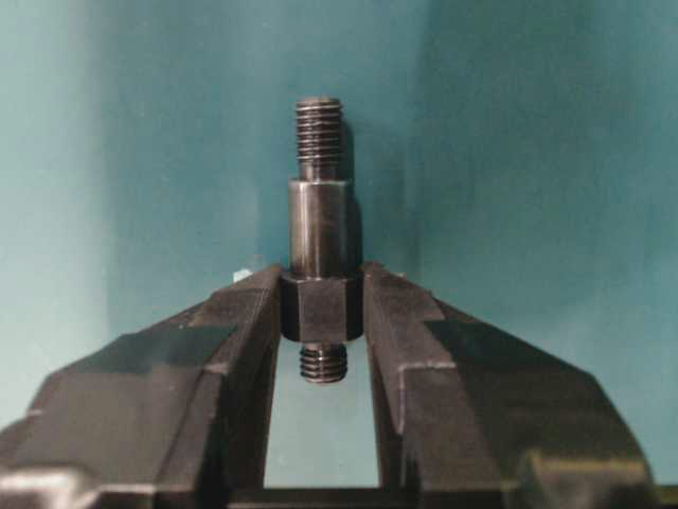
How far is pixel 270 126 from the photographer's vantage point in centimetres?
15.3

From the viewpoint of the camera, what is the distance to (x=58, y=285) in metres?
0.159

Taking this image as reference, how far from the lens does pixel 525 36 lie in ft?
0.499

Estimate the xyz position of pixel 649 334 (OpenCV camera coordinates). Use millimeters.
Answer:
(81, 18, 177)

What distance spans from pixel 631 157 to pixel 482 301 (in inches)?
1.91

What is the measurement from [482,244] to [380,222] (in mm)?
26

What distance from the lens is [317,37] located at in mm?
153

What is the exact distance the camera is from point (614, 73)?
155 mm

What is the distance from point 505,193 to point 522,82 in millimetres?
25

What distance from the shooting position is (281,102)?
0.153 m

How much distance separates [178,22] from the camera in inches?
5.74

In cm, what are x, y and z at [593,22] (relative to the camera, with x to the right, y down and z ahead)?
(5.7, -5.3, 15.2)

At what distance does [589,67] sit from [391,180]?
51mm

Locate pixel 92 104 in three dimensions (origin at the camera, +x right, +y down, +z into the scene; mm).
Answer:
(-52, -34, 148)

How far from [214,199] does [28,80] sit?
0.046 meters

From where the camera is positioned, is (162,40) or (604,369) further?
(604,369)

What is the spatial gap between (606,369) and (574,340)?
0.013 meters

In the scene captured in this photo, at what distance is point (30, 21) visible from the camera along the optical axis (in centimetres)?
14.3

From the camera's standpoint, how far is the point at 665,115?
15.9 cm
